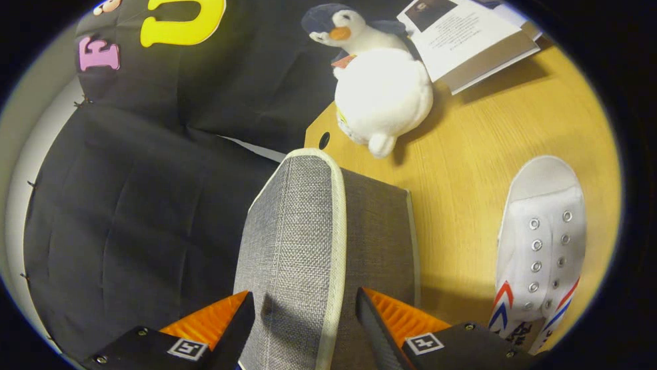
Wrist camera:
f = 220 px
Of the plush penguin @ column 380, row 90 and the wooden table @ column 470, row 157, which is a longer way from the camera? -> Given the plush penguin @ column 380, row 90 and the wooden table @ column 470, row 157, the farther one from the lens is the plush penguin.
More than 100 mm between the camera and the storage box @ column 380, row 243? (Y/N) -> Y
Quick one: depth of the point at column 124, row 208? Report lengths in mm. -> The point at column 124, row 208 is at a depth of 654 mm.
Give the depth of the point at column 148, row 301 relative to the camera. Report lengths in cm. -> Seen from the camera, the point at column 148, row 301 lies at a depth of 54.5 cm.
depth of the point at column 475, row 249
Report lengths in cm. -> The estimated depth of the point at column 475, row 249 from the camera is 17.2 cm.
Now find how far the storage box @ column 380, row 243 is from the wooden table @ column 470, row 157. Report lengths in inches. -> Going straight from the wooden table @ column 470, row 157 to the storage box @ column 380, row 243 covers 5.9 in.
